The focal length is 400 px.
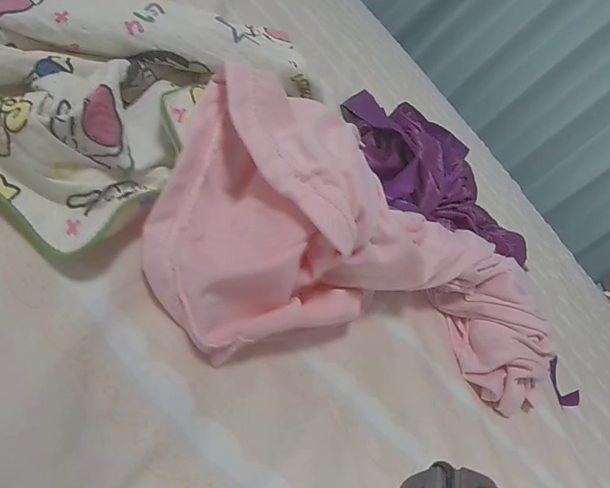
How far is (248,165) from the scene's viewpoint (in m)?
0.226

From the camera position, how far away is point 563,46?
1.105 m

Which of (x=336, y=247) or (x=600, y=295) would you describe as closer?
(x=336, y=247)

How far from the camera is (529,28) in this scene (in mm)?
1148

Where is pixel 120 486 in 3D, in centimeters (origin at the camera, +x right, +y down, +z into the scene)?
(-7.2, 8.3, 13.3)

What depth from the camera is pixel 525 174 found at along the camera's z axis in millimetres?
1295

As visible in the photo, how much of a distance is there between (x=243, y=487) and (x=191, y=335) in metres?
0.069

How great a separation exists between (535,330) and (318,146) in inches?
9.62

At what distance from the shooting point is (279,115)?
23.0cm

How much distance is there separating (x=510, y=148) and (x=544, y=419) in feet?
3.976

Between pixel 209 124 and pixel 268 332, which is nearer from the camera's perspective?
pixel 268 332

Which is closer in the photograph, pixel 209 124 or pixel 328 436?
pixel 328 436

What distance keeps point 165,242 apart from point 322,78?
387mm

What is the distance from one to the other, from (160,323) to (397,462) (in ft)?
0.474

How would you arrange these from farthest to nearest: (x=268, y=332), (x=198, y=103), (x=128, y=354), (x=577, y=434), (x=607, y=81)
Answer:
(x=607, y=81) → (x=577, y=434) → (x=198, y=103) → (x=268, y=332) → (x=128, y=354)

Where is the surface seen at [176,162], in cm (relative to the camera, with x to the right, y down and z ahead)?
(-6.2, -3.9, 19.8)

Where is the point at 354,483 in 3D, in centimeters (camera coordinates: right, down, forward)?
(1.8, 11.9, 18.3)

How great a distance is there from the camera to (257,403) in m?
0.186

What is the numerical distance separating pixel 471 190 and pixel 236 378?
0.336m

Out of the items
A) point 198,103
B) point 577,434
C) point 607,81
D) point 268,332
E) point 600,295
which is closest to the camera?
point 268,332

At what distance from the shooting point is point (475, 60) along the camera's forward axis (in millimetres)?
1271

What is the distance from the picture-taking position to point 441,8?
4.174 feet

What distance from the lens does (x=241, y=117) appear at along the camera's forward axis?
20.7 centimetres
